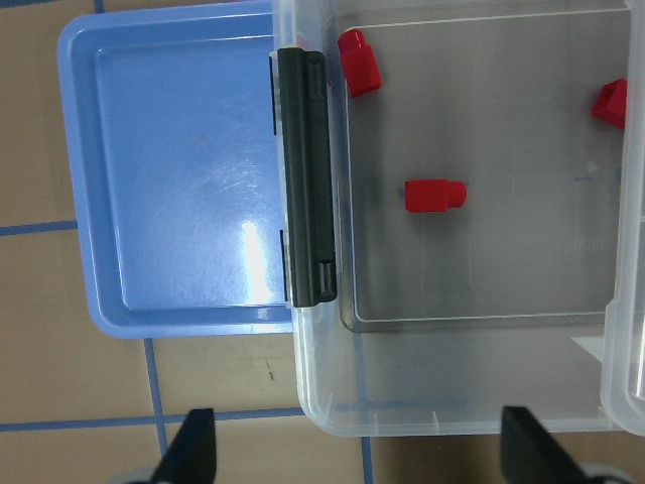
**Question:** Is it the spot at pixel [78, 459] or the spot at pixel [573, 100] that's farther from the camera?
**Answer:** spot at pixel [78, 459]

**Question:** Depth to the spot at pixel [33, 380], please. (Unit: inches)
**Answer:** 21.5

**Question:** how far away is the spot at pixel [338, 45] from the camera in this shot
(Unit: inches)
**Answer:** 18.3

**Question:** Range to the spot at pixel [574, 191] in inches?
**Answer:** 18.7

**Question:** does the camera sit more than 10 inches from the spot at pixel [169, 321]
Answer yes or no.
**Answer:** yes

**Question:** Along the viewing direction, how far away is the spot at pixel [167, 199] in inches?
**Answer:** 19.8

